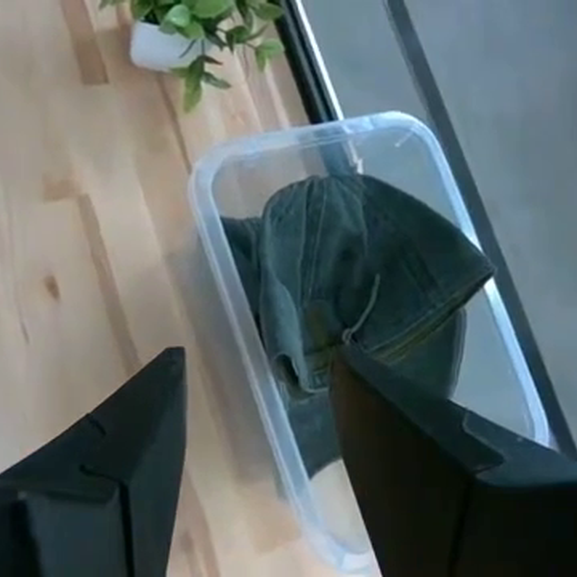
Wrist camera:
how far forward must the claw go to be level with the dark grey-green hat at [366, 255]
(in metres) 0.262 metres
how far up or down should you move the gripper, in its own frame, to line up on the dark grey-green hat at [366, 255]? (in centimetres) down by 5.2 centimetres
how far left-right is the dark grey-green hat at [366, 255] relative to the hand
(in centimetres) right by 9.4 centimetres
